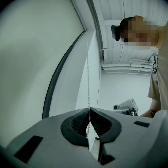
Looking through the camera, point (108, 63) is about seventy inches away.
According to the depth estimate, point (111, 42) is forty inches from the camera.
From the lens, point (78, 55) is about seventeen inches away.
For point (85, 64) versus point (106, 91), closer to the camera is point (85, 64).
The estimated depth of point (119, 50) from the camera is forty-five inches.
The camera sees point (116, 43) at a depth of thirty-nine inches.
